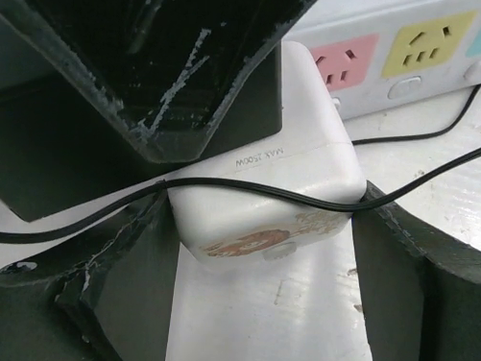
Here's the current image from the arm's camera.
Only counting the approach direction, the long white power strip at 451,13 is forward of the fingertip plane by 60 mm.
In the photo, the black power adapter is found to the left of the gripper.
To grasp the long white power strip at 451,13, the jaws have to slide right.
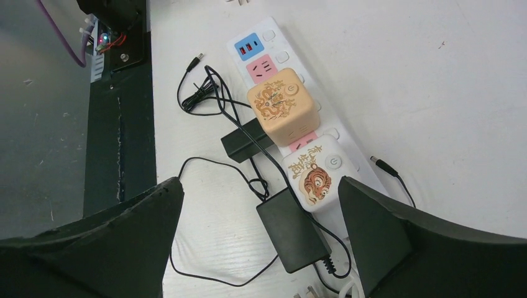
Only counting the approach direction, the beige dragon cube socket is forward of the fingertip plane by 125 mm.
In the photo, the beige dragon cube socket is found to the right of the gripper.
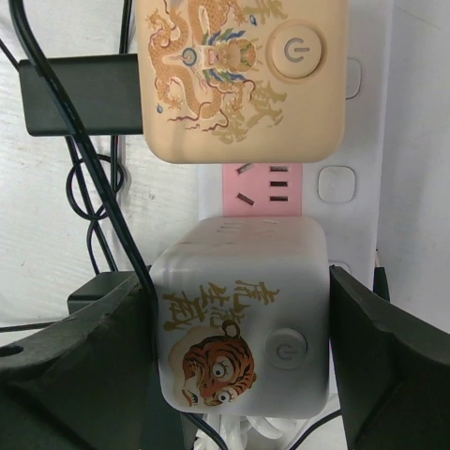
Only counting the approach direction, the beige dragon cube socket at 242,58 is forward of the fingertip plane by 15 mm.
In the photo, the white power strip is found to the right of the gripper.
